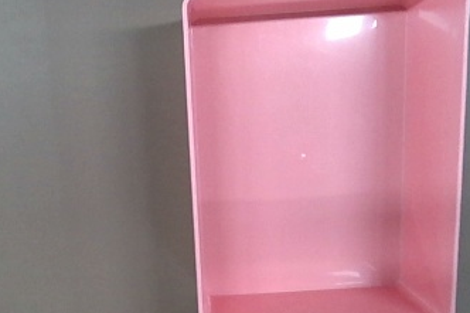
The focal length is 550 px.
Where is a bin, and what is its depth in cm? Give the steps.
Pixel: (433, 153)
Edge pixels: (191, 166), (461, 151)
Size in pixels = √((461 - 191)² + (166 - 151)²) = 270 px
Physical size ≈ 25.9 cm
Depth = focal length × physical size / size in pixels = 550 × 25.9 / 270 = 52.8 cm
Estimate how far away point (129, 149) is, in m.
0.592
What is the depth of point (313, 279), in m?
0.621
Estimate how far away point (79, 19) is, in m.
0.565
